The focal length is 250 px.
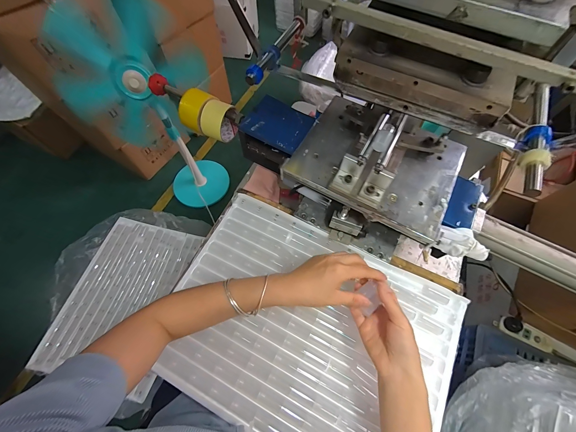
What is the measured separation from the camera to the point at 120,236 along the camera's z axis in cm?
82.0

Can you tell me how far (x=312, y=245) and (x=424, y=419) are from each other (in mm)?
281

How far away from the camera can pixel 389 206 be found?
1.242 ft

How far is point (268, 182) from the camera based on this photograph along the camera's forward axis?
61.3 cm

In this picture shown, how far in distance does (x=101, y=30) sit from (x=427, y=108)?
1081 mm

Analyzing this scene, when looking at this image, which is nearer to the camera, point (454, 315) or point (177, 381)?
point (177, 381)

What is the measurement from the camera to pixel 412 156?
41.9cm

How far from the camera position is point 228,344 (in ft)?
1.318

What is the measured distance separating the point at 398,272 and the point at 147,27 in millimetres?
1177

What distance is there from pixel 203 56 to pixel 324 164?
1106mm

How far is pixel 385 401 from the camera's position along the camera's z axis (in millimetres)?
297

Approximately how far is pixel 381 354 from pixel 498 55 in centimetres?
32.0

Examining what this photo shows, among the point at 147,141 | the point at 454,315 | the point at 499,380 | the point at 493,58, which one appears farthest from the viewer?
the point at 147,141

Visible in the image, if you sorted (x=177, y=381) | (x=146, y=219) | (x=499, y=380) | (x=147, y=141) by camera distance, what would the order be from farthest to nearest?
(x=147, y=141) > (x=146, y=219) > (x=499, y=380) > (x=177, y=381)

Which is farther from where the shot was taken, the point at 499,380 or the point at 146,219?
the point at 146,219

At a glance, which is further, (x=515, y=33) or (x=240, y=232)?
(x=240, y=232)

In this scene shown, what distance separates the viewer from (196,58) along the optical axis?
3.735ft

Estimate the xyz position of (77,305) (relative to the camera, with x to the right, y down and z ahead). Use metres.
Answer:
(-0.620, 0.264, 0.730)

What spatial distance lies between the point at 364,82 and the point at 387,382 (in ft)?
1.157

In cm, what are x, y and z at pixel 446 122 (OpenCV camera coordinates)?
(17.5, -10.3, 27.4)

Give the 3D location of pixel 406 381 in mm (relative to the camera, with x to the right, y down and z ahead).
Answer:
(137, 191, 288)

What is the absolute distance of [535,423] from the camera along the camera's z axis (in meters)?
0.421

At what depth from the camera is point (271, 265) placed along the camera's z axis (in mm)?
462
